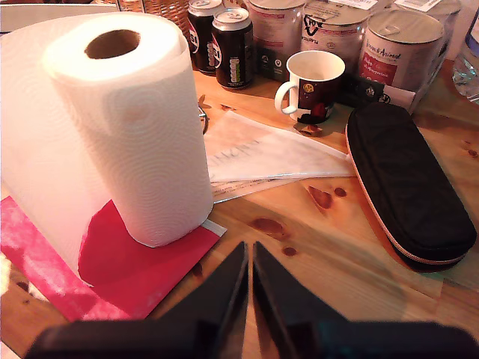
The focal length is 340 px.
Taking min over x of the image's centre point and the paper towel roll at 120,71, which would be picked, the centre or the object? the object
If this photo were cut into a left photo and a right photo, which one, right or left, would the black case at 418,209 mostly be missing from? left
